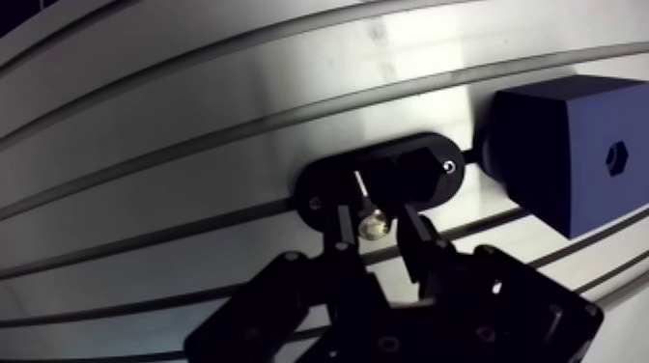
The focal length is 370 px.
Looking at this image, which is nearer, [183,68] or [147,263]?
[183,68]

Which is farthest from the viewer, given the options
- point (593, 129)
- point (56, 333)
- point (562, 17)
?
point (56, 333)

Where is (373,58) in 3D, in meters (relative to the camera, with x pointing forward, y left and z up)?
(0.199, -0.035, 0.072)

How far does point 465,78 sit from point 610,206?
118mm

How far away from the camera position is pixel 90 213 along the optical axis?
8.68 inches

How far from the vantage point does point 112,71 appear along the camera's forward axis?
0.639 ft

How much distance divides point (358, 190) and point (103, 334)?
234 millimetres

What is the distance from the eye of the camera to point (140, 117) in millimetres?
203

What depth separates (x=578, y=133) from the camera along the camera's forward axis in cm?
14.2

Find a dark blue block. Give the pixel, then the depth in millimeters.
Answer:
[555,164], 160 millimeters

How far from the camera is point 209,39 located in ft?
0.63

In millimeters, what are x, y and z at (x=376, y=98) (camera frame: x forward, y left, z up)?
(212, -39, 51)

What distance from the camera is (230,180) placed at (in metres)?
0.22

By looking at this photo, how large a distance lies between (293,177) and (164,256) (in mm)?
102

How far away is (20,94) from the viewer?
0.19 metres

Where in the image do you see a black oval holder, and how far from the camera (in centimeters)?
(431, 172), 20.9 centimeters

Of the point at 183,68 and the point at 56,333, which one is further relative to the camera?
the point at 56,333

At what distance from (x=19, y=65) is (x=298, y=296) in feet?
0.81

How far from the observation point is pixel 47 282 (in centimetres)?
23.6
